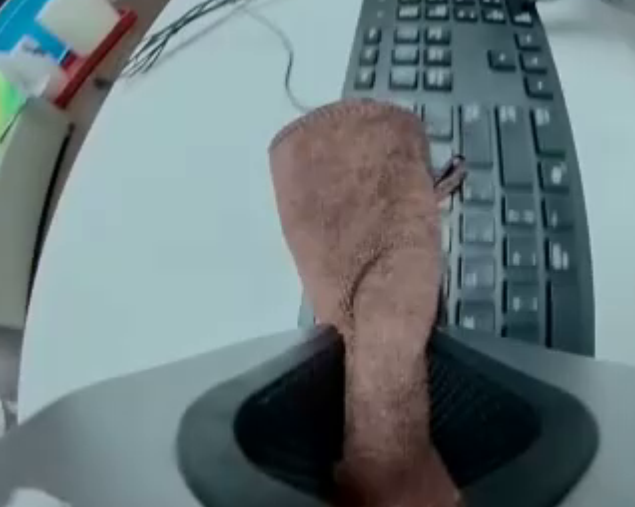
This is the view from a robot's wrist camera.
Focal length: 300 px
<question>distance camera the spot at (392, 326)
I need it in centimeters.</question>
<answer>The camera is 9.2 centimeters from the spot at (392, 326).</answer>
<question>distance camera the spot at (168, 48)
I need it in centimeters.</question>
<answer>The camera is 26.0 centimeters from the spot at (168, 48).</answer>
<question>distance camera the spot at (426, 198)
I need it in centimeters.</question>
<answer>The camera is 10.1 centimeters from the spot at (426, 198).</answer>
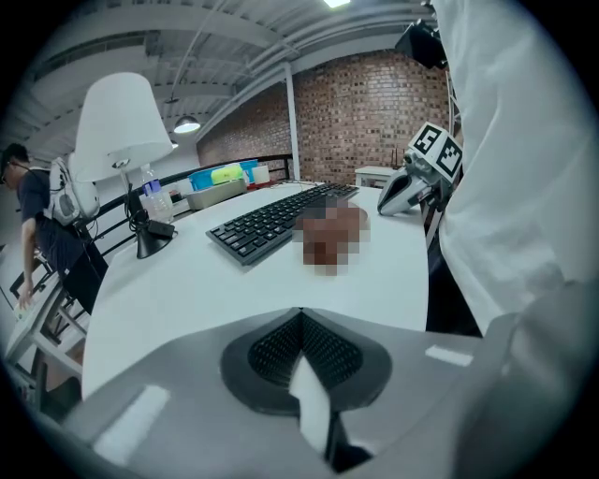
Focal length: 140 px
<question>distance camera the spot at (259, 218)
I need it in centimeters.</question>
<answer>The camera is 24.2 centimeters from the spot at (259, 218).</answer>
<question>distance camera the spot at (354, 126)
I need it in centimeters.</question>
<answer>The camera is 152.1 centimeters from the spot at (354, 126).</answer>
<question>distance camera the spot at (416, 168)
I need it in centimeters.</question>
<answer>The camera is 19.7 centimeters from the spot at (416, 168).</answer>
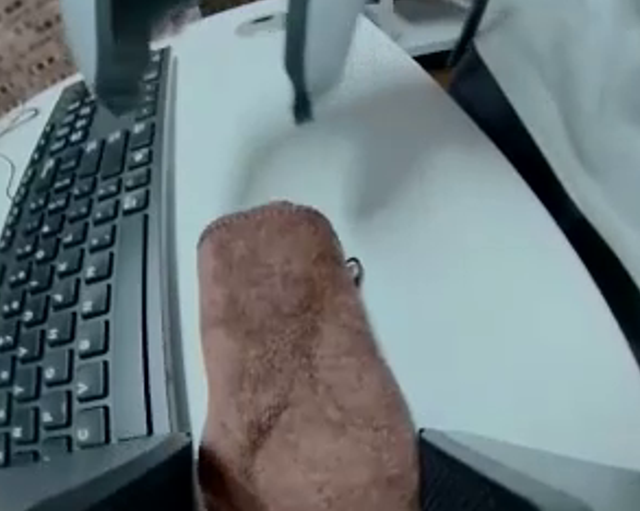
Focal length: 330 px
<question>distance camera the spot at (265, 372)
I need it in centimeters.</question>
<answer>The camera is 10.2 centimeters from the spot at (265, 372).</answer>
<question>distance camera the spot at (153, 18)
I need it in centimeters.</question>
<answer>The camera is 9.7 centimeters from the spot at (153, 18).</answer>
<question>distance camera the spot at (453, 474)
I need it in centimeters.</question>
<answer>The camera is 7.7 centimeters from the spot at (453, 474).</answer>
